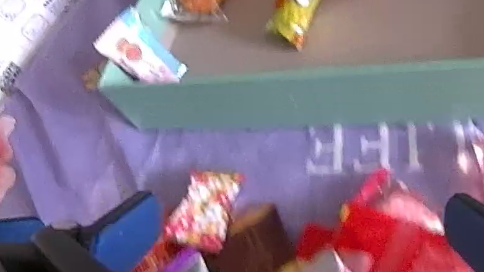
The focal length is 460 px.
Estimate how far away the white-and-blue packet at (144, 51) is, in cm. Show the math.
True span ~ 3.6 cm
Opposite edges: (123, 71), (158, 40)
Span in pixels = sqrt((158 - 123)**2 + (71 - 40)**2) = 47 px
Depth = focal length * true span / span in pixels = 460 * 3.6 / 47 = 35.2 cm
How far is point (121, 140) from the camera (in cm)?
34.6
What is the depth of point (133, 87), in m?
0.303
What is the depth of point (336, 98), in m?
0.275
